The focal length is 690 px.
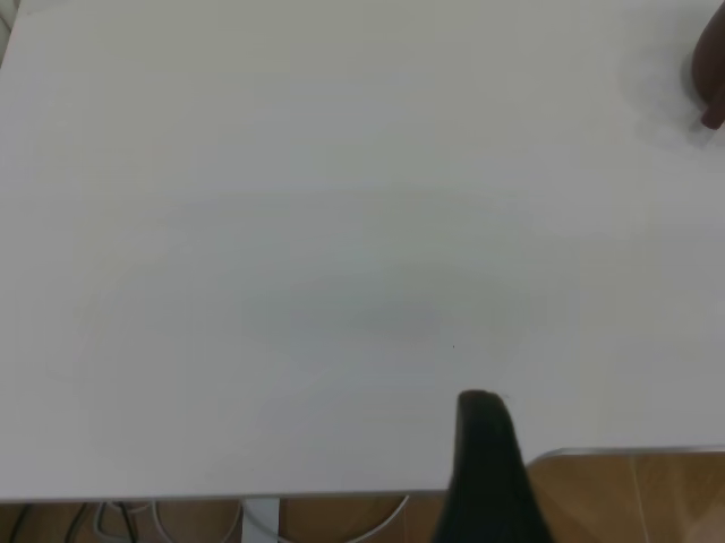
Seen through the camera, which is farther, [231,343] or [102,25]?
[102,25]

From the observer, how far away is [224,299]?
0.505m

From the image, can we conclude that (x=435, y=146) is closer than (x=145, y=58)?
Yes

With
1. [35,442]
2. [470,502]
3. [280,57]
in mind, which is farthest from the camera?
[280,57]

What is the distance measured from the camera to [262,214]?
1.752 ft

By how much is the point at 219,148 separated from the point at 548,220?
266mm

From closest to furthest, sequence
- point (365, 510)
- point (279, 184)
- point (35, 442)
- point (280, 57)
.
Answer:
point (35, 442) < point (279, 184) < point (280, 57) < point (365, 510)

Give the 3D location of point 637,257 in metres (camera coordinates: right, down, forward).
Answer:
(0.196, -0.017, 0.514)

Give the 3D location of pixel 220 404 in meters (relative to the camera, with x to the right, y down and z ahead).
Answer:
(-0.102, 0.085, 0.472)

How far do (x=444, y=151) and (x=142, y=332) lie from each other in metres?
0.269

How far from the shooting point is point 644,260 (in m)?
0.513

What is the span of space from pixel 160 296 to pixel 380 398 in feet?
0.579

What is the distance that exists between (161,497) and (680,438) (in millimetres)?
339

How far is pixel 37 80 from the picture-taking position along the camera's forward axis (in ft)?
1.939

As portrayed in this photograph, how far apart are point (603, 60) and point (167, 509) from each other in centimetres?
101.8

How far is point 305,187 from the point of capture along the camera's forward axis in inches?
21.41

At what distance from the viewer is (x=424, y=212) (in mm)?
533

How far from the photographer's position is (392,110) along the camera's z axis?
1.880 ft

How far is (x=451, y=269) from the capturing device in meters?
0.512

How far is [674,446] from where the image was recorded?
457mm

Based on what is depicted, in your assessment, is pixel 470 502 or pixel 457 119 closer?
pixel 470 502

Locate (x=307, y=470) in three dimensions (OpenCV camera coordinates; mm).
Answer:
(-41, 124, 453)

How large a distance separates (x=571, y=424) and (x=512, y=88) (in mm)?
282
